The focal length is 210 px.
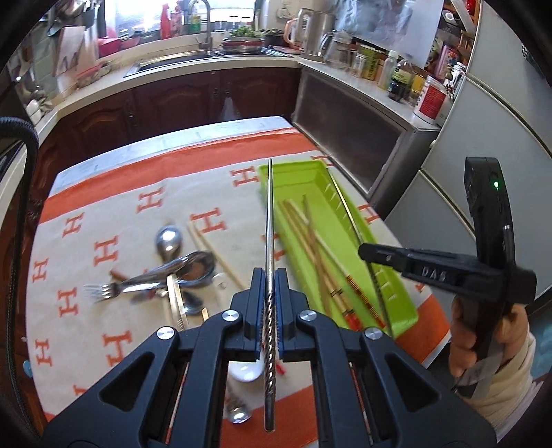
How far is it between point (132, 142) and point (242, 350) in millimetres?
961

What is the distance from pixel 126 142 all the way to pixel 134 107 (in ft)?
0.525

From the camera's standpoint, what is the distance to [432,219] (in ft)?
1.655

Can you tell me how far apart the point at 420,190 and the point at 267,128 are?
0.495m

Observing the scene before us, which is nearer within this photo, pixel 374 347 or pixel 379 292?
pixel 374 347

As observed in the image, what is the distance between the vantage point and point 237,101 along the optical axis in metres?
0.861

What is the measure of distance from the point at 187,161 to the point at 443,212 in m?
0.679

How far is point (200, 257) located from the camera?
0.251 metres

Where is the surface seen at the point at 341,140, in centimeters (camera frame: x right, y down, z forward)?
(28.3, -30.2, 77.4)

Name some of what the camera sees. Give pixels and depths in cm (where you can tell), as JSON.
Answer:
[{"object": "steel chopstick", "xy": [270, 221]}, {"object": "green tray", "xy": [312, 172], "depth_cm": 37.2}]

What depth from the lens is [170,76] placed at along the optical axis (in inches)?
24.59

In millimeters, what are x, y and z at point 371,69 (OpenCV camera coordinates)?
(477, -690, 734)

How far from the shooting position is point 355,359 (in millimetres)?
64

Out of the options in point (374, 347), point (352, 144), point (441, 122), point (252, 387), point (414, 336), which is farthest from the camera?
point (352, 144)

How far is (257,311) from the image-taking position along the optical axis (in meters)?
0.085

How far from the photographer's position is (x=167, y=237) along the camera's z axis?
0.903ft

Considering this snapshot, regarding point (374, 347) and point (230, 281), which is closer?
point (374, 347)

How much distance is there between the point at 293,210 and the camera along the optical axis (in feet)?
1.101
